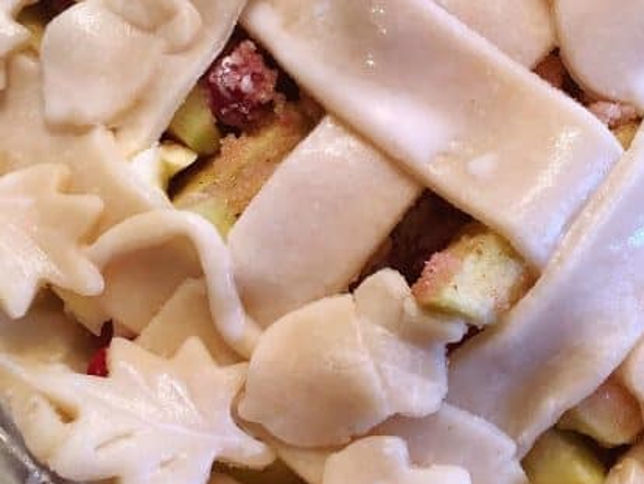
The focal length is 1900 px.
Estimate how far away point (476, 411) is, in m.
0.429
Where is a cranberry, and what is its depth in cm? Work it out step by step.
Location: (241, 86)
Endpoints: (234, 128), (248, 39)
Span in pixels = √((248 - 234)² + (128 - 39)²) = 90 px
True span ≈ 2.0 cm
Depth = focal length × true span / span in pixels = 1900 × 2.0 / 90 = 42.2 cm
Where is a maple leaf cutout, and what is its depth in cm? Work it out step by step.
Location: (140, 425)
Endpoints: (16, 416), (268, 450)
Span in pixels = √((268 - 16)² + (450 - 416)²) = 254 px
True span ≈ 5.6 cm
Depth = focal length × true span / span in pixels = 1900 × 5.6 / 254 = 41.9 cm
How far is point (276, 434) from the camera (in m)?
0.424
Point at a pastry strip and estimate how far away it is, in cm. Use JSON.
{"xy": [616, 262], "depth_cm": 41.9}
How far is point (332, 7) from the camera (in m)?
0.423
